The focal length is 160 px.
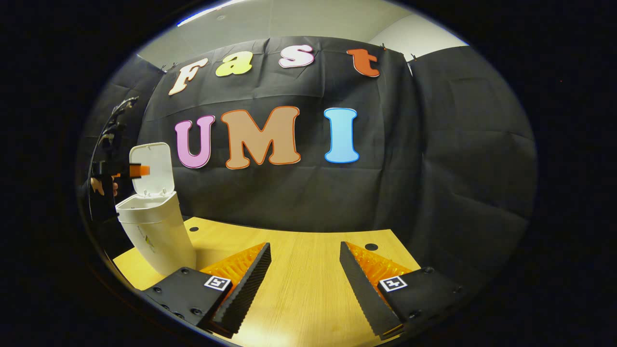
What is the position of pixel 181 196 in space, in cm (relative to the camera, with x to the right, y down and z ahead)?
(-71.2, 5.0, 72.4)

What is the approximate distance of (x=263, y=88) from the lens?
616mm

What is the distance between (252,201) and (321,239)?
0.393 m

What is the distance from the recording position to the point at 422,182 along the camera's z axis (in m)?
0.696

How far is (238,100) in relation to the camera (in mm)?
628

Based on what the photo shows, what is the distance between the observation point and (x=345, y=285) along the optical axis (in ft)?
1.173

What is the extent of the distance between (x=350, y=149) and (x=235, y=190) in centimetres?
59.6

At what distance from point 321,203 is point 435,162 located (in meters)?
0.648

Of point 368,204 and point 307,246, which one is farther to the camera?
point 368,204

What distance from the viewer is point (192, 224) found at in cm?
70.5

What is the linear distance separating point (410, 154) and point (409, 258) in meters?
0.573

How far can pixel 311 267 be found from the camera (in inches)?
18.06

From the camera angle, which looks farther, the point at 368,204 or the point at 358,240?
the point at 368,204

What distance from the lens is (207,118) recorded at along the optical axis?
0.632m

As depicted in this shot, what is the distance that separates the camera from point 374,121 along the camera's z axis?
0.646 metres

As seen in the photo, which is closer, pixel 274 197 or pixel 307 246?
pixel 307 246

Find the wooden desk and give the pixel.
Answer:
(308, 270)

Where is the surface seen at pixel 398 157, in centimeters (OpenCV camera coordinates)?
(48.0, -17.7, 68.1)
